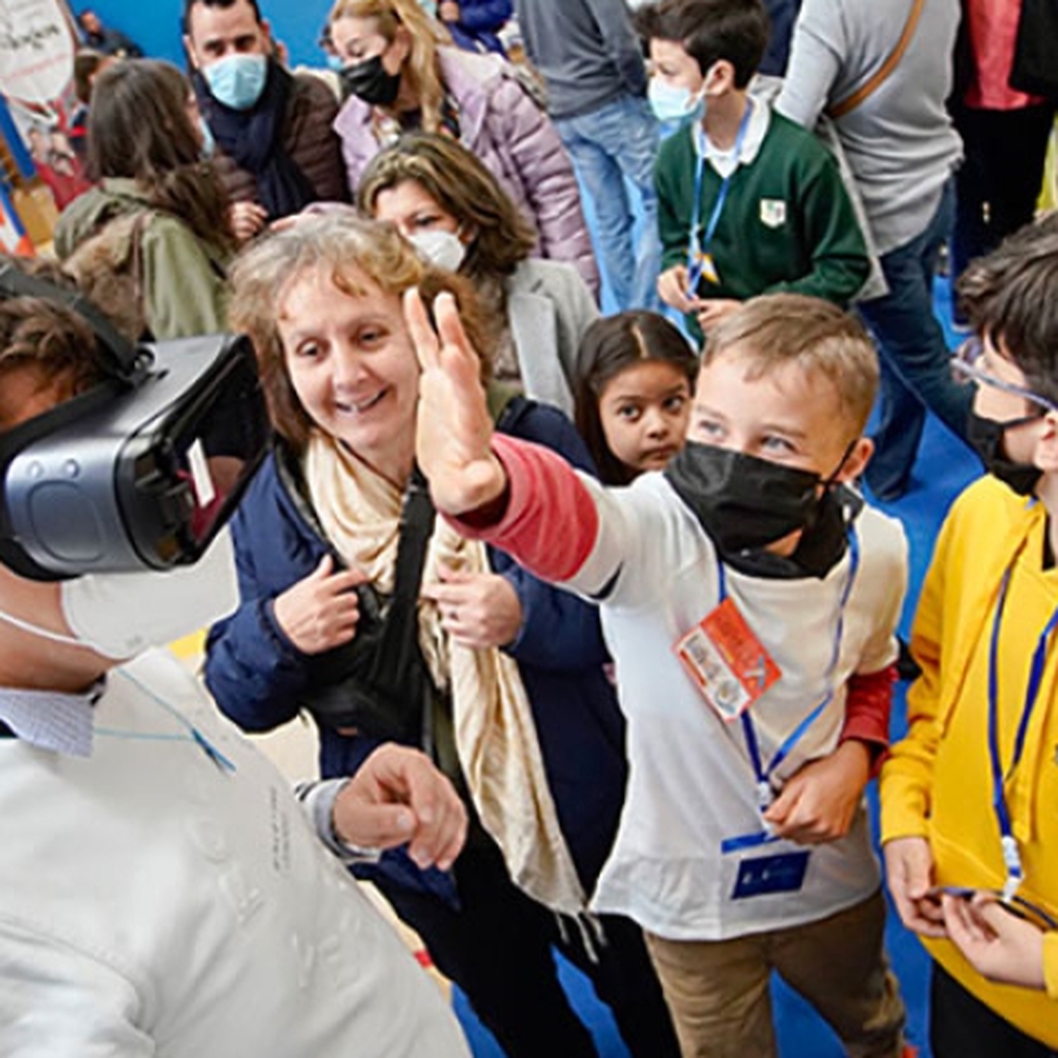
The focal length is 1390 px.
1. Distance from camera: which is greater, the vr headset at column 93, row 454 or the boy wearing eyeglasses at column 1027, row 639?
The boy wearing eyeglasses
